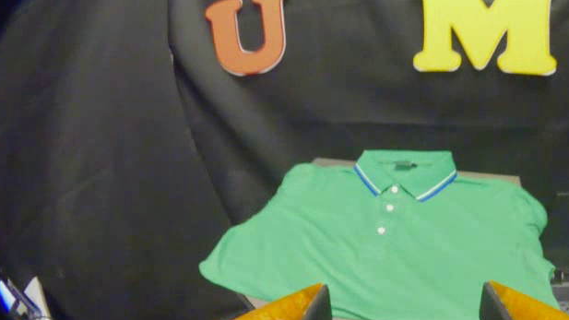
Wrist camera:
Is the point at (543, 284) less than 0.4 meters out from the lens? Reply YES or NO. YES.
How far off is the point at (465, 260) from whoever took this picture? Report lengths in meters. Close to 0.244 meters.
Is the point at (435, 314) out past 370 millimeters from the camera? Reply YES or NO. NO.
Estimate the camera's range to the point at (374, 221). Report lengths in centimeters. Maybe 34.2 centimeters.
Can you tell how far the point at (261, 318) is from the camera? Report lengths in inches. Around 4.4 inches.
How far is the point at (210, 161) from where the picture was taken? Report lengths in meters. Estimated at 1.112 meters.
